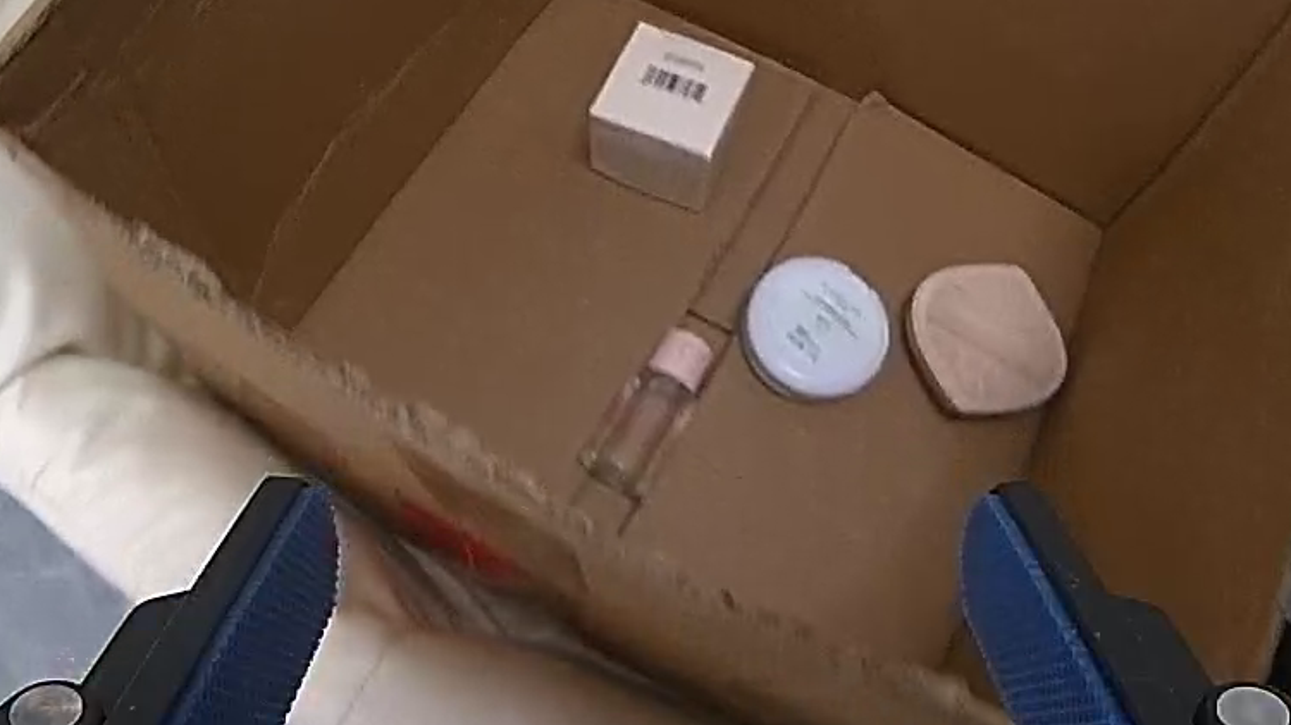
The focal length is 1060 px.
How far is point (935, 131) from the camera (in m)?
0.463
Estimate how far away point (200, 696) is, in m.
0.076
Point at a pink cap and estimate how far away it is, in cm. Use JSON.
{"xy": [682, 359], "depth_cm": 39.0}
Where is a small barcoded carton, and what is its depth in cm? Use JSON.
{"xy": [672, 112], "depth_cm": 40.5}
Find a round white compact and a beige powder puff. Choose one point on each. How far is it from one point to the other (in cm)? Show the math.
Round white compact: pixel (818, 328), depth ≈ 39.6 cm
Beige powder puff: pixel (985, 336), depth ≈ 40.2 cm
Gap in the image plane ≈ 6.9 cm
Depth gap = 40.2 - 39.6 = 0.6 cm
Total distance = √(gap in the image plane² + depth gap²) = √(6.9² + 0.6²) = 6.9 cm
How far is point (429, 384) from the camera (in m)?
0.398
